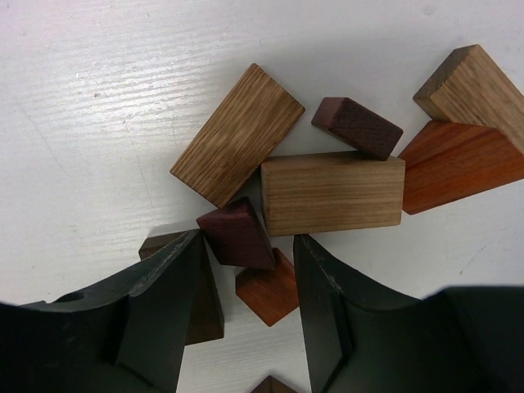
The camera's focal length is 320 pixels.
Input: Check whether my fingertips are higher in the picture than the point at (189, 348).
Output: yes
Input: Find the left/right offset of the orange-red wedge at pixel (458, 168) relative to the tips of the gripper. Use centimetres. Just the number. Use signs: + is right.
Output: 9.2
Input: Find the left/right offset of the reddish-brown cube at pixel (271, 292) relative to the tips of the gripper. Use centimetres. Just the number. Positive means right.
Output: 1.2
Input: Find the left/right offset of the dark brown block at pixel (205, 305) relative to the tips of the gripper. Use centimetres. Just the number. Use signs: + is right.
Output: -2.1
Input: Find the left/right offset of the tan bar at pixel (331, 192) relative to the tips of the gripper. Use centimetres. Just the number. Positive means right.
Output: 3.5
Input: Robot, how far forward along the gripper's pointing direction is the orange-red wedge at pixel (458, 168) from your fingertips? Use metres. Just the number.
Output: 0.017
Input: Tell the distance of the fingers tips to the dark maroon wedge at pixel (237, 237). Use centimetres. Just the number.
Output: 0.4
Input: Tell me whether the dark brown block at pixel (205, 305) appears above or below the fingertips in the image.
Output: below
